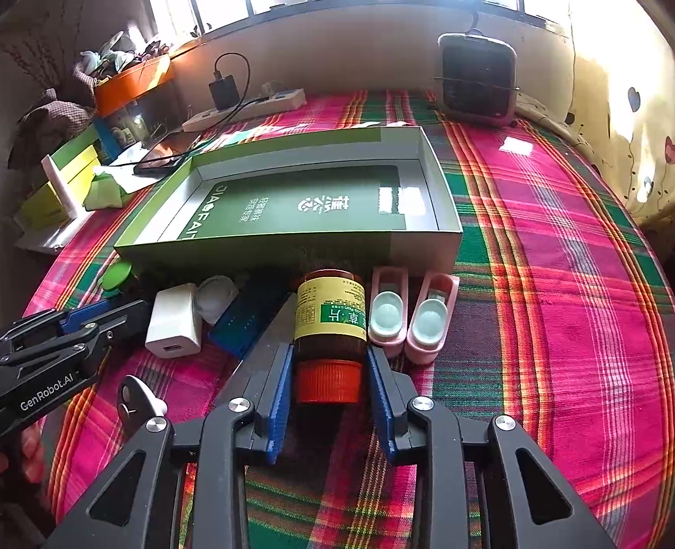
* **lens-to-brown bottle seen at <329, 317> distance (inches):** 4
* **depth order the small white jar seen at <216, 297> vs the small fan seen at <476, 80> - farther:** small fan
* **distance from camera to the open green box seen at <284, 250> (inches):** 6
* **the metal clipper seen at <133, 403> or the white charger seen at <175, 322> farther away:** white charger
